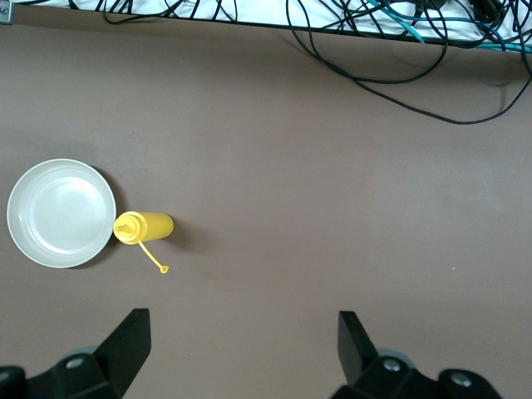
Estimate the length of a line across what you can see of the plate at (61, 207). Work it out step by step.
Real size ≈ 20.0 cm
Opposite edges: (49, 266), (72, 159)
Size in the image = sqrt((72 - 49)^2 + (266 - 159)^2) = 109 px
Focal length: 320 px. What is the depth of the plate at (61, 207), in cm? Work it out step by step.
Distance = focal length * real size / size in the image = 320 * 20.0 / 109 = 58.7 cm
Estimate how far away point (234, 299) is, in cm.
59.5
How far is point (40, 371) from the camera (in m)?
0.594
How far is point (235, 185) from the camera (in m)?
0.602
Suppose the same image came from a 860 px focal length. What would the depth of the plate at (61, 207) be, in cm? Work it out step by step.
Distance = focal length * real size / size in the image = 860 * 20.0 / 109 = 157.8 cm
